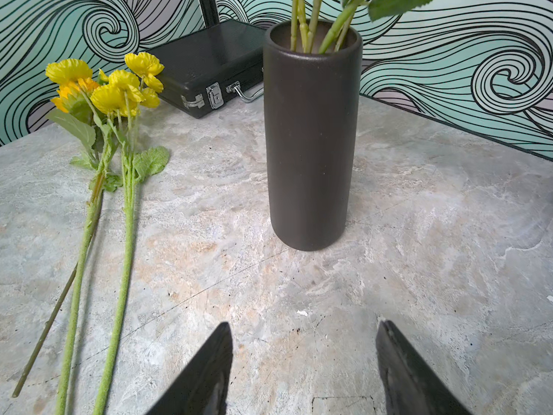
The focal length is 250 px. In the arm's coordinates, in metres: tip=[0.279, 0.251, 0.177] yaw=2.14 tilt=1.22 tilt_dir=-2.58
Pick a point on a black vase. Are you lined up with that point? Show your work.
Black vase: pixel (312, 85)
Where the gripper would land if it went straight down: (299, 400)
Offset right in the picture ≈ 0.007 m
Offset up in the picture ≈ 0.148 m
Picture right, in the arm's axes = (cos(yaw), sin(yaw)) = (cos(2.14), sin(2.14)) = (-0.539, 0.842)
Picture up, in the arm's axes = (-sin(yaw), cos(yaw)) = (-0.842, -0.539)
Move = offset right × picture right + offset up × picture up = 0.007 × (-0.539, 0.842) + 0.148 × (-0.842, -0.539) = (-0.128, -0.074) m
Target = tip + move = (0.279, 0.251) + (-0.128, -0.074) = (0.151, 0.177) m
Length of the move = √((-0.128)² + (-0.074)²) = 0.148 m
Lined up (within 0.02 m)? 0.148 ≥ 0.02, so no
